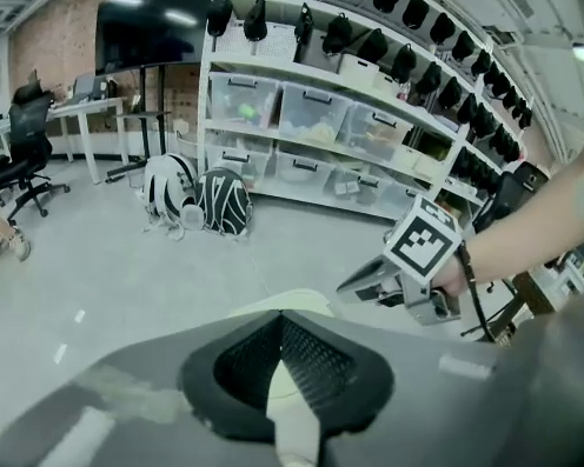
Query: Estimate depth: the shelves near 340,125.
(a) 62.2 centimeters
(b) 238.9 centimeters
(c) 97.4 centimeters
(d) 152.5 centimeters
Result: c
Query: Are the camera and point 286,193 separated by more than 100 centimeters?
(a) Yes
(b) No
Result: a
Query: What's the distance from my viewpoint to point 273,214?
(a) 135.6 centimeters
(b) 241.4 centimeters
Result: a
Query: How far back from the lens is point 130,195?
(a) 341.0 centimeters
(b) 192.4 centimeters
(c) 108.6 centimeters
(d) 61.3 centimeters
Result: c
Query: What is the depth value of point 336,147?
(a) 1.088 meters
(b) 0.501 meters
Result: a
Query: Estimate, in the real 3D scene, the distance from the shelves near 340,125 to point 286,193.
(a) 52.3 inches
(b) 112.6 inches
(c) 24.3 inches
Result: c
